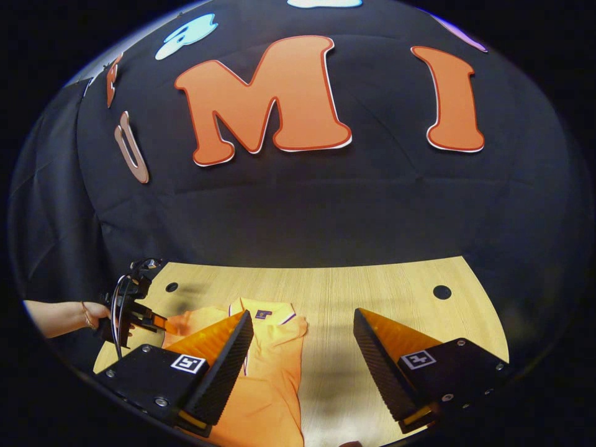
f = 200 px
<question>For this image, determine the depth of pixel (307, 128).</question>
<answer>It's 33.4 cm away.</answer>
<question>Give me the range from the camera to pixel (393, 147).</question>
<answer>Estimated at 32.5 cm.</answer>
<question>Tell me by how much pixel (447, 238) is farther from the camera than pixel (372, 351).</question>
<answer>That's about 33.9 cm.</answer>
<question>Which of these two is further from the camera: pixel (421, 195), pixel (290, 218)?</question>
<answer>Pixel (290, 218) lies farther out.</answer>
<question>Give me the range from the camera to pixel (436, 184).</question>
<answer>The depth is 34.8 cm.</answer>
